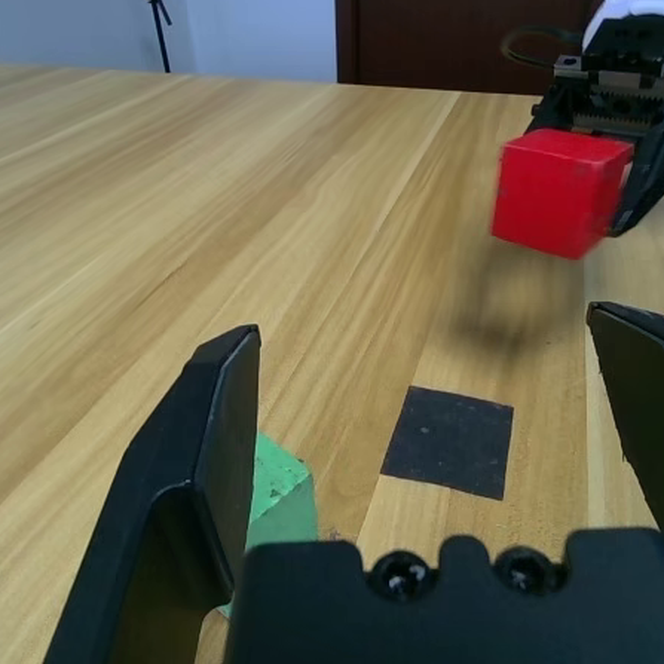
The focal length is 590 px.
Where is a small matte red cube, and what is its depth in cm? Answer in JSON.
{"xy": [559, 177], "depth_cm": 22.6}
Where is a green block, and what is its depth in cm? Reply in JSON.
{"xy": [282, 499], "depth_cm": 18.3}
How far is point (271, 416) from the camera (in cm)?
26.1
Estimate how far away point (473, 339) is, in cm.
30.9
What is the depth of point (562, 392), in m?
0.276
